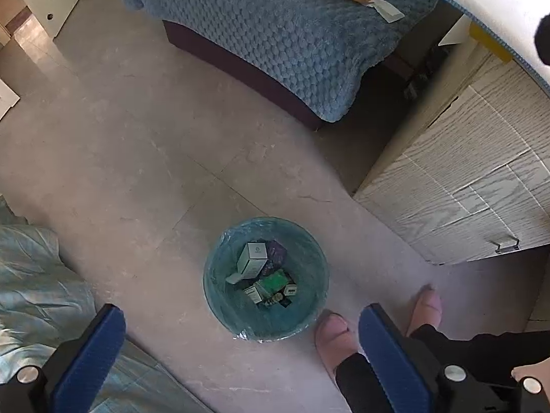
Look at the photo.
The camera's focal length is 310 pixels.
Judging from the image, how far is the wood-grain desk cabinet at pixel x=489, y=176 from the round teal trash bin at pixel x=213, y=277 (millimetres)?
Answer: I get 538mm.
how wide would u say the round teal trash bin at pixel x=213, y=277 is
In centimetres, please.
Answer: I'd say 24.2cm.
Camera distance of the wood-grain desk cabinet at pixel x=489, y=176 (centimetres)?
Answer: That's 39.2cm.
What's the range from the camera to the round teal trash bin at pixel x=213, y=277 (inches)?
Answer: Close to 23.3in.
